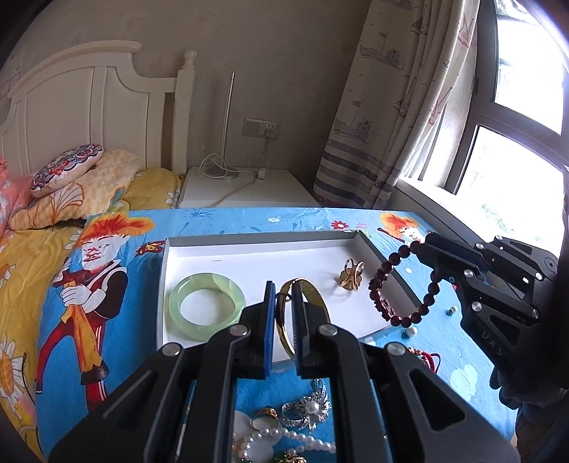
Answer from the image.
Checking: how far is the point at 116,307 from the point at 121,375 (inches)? 3.2in.
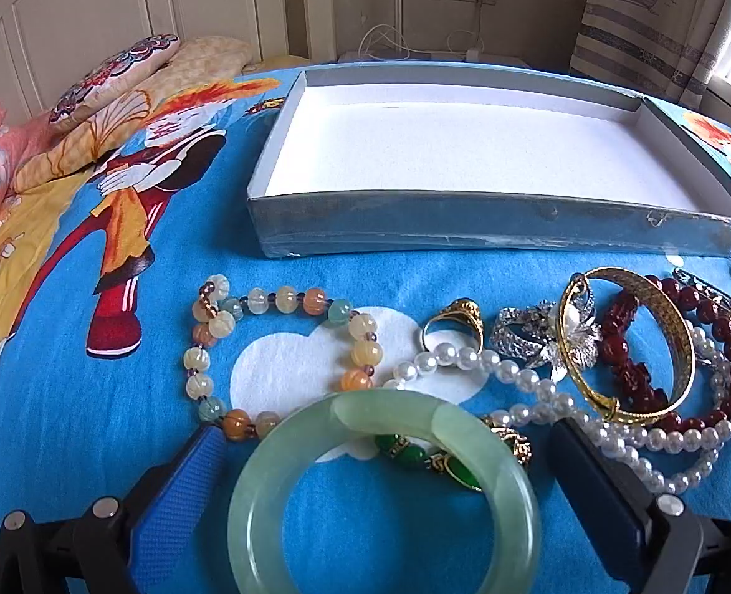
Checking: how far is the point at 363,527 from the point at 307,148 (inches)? 7.9in.
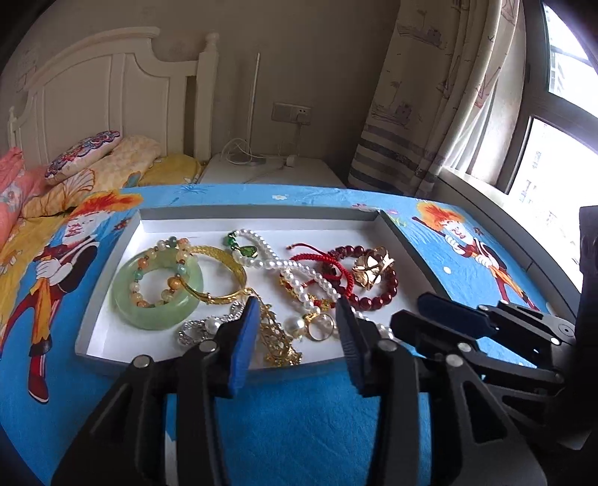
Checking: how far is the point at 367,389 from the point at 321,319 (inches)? 4.2in.
